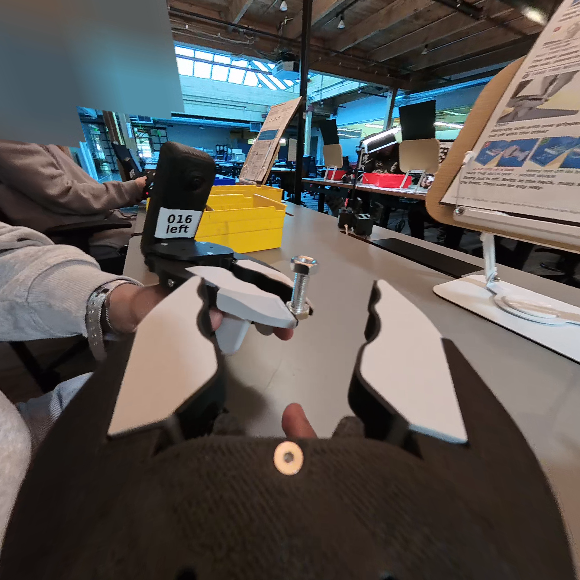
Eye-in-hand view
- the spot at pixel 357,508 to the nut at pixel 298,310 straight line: 0.124 meters
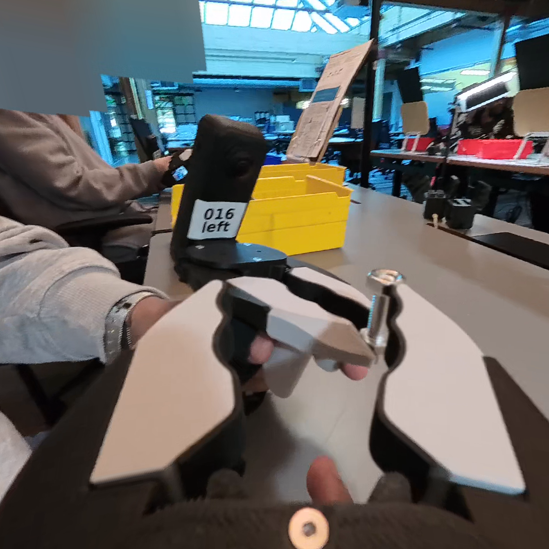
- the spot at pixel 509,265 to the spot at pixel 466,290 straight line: 0.137 meters
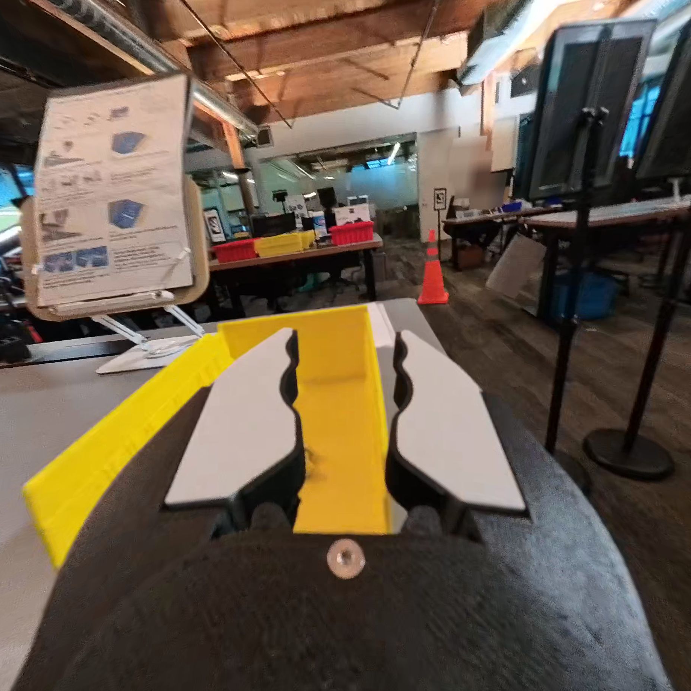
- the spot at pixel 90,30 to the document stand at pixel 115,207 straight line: 3.799 meters
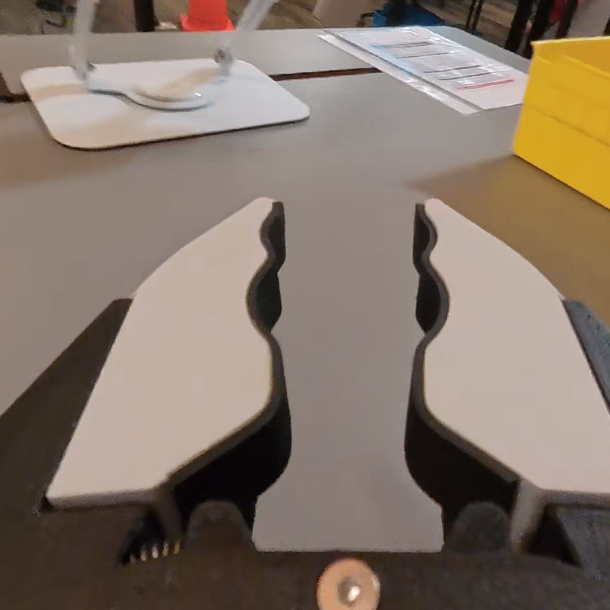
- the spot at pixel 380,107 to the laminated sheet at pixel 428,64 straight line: 0.199 meters
